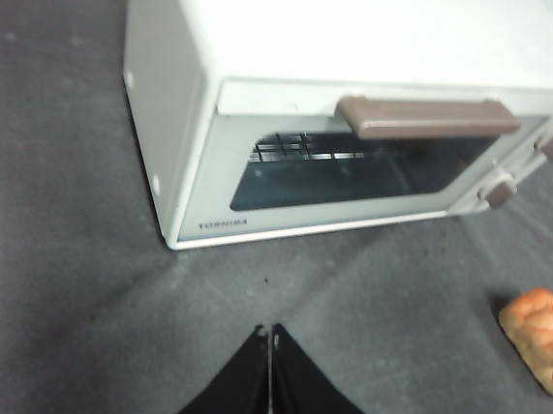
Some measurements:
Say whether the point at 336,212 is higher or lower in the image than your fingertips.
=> higher
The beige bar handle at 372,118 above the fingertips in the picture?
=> yes
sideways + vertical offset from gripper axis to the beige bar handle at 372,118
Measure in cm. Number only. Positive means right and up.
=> 5.8, 4.5
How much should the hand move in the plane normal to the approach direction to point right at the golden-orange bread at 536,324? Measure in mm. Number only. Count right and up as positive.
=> 251, -156
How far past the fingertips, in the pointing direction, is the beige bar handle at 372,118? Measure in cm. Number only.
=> 14.5
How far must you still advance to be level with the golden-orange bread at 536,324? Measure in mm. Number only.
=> 246
